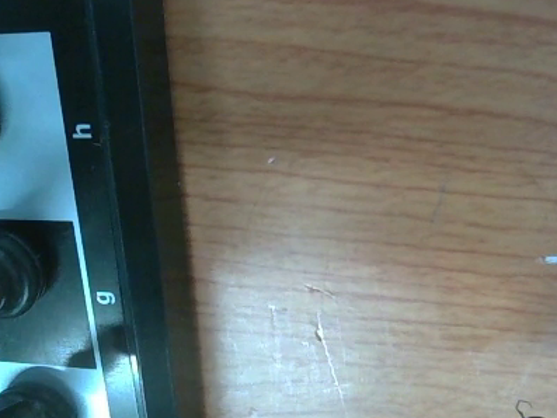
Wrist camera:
Give me the range from the camera to pixel (246, 404). Along the camera's viewing axis, pixel (246, 404) is 127 mm out.
47 mm — is pixel (215, 169) closer than that to the camera? Answer yes or no. no
distance camera pixel (219, 286) Measured from the camera, pixel (219, 286) is 119 mm away.
I need the actual distance from pixel (230, 94) to pixel (246, 404), not the on-screen one. As the crow flies, pixel (230, 94) to pixel (246, 404) is 71 mm.
Answer this for the image: pixel (366, 20) closer to the camera than pixel (253, 415)? Answer yes or no. yes
If I'm looking through this camera, how far away is pixel (212, 126)? The camera sees pixel (212, 126) at a depth of 110 mm.
Find the distance between pixel (230, 94) and the camera. From the lens, pixel (230, 94) is about 107 mm away.
Work out how far pixel (215, 169) is from pixel (212, 126). Straight-line distance, pixel (215, 169) to pixel (212, 126): 8 mm.
